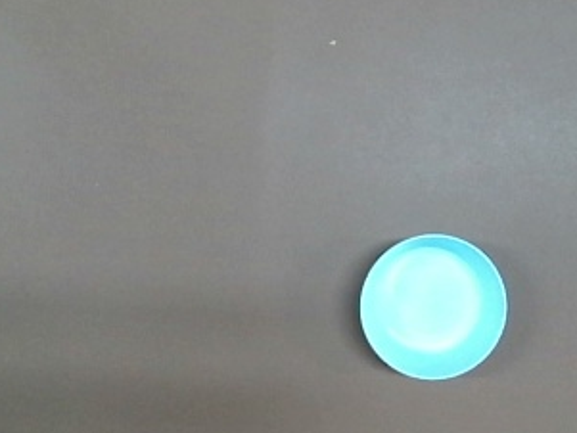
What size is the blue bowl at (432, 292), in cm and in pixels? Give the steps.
Physical size ≈ 12.2 cm
Opposite edges: (361, 306), (507, 306)
Apparent size = 507 - 361 = 146 px
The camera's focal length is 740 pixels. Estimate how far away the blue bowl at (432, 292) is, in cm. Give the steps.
Distance = focal length · physical size / apparent size = 740 · 12.2 / 146 = 61.8 cm
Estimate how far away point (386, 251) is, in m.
0.651
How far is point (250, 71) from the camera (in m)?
0.638
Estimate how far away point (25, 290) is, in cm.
65.3
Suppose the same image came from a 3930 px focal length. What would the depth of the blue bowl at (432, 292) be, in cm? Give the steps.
Distance = focal length · physical size / apparent size = 3930 · 12.2 / 146 = 328.4 cm
